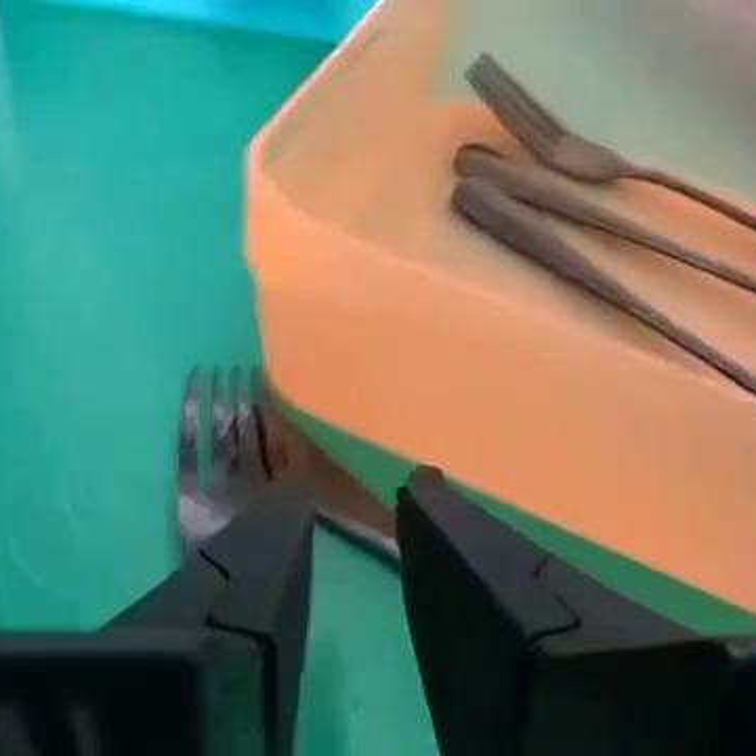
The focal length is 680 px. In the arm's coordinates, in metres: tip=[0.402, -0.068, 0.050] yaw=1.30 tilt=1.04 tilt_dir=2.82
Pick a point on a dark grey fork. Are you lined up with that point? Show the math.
Dark grey fork: at (221, 444)
Spot straight below the gripper: (310, 622)
Gap right in the image ≈ -0.023 m
Gap up in the image ≈ 0.041 m
Image right, in the arm's axes = (cos(yaw), sin(yaw)) = (cos(1.30), sin(1.30)) = (0.267, 0.964)
Image up, in the arm's axes = (-sin(yaw), cos(yaw)) = (-0.964, 0.267)
Move = gap right × image right + gap up × image up = -0.023 × (0.267, 0.964) + 0.041 × (-0.964, 0.267) = (-0.046, -0.011) m
New position = tip + move = (0.402, -0.068) + (-0.046, -0.011) = (0.356, -0.079) m
Length of the move = √((-0.046)² + (-0.011)²) = 0.047 m
Lined up (within 0.02 m)? 0.047 ≥ 0.02, so no
